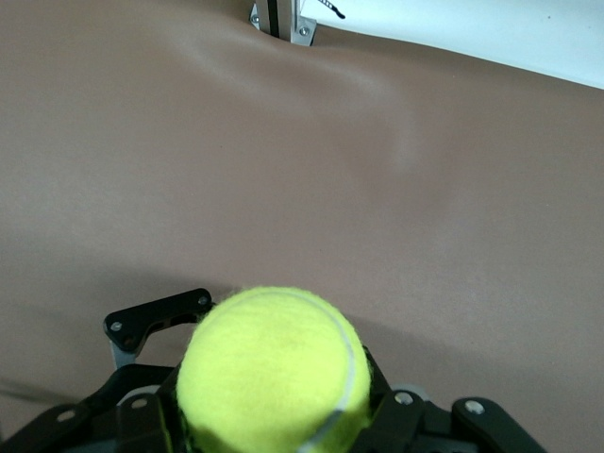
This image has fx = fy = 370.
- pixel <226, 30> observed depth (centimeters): 42.1
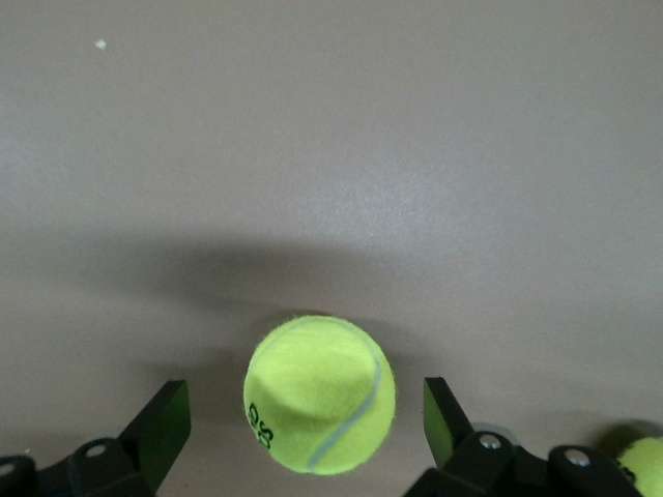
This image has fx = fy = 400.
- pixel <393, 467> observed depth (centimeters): 21.2
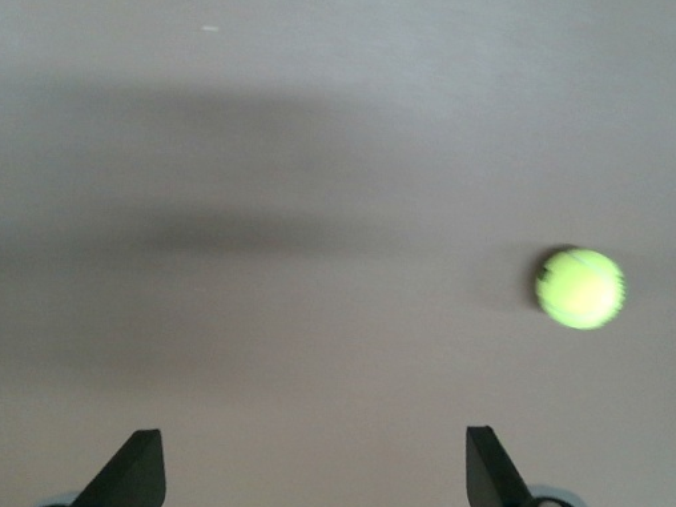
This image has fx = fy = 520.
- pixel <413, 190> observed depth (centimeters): 44.2
